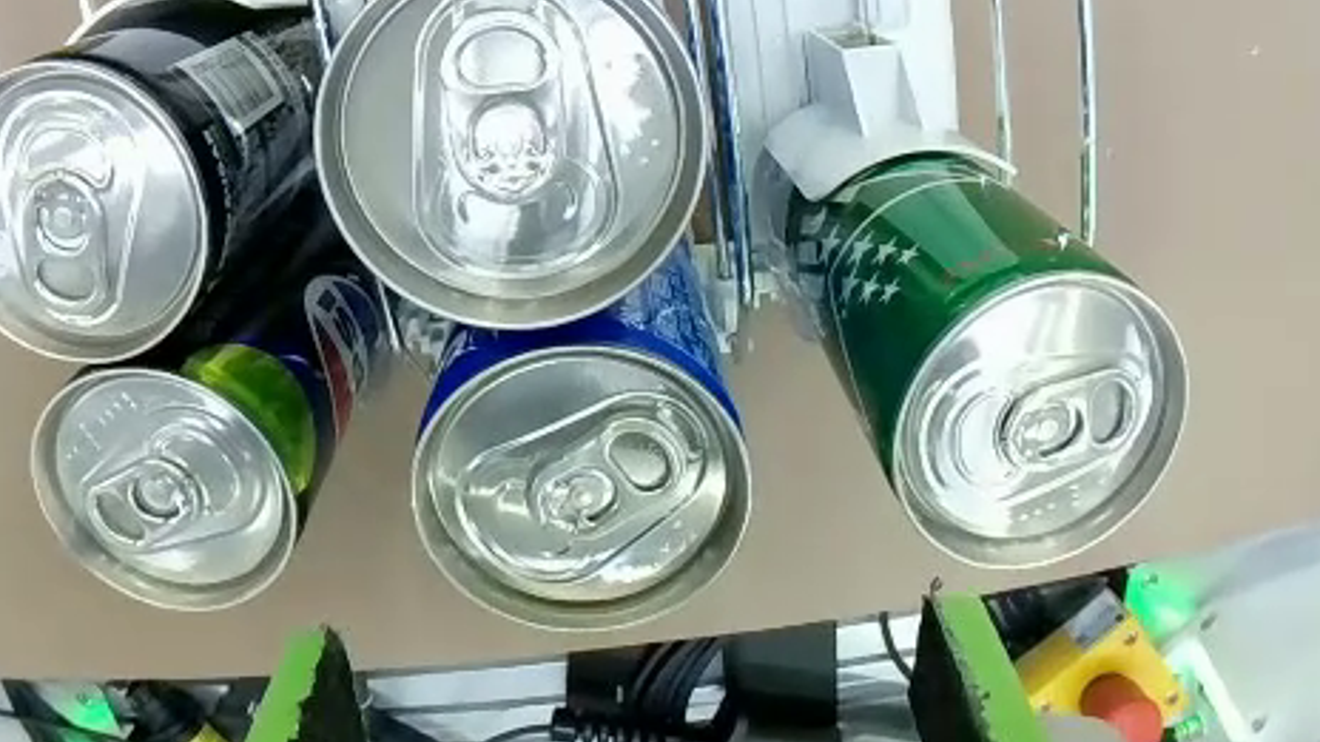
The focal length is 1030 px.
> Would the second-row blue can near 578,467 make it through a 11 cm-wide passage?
Yes.
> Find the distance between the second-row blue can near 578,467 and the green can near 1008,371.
6.6 cm.
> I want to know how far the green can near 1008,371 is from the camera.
14.4 cm.
